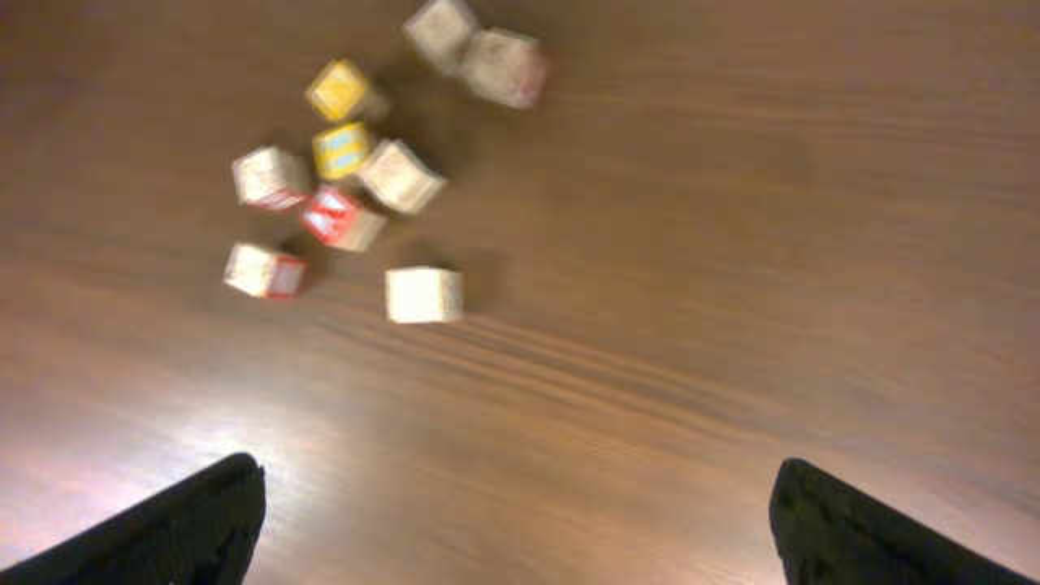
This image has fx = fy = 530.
gripper opening for the cream cube at (424, 290) ... 1.8 in
the cream cube at (424, 290) z distance from camera ... 12.4 in
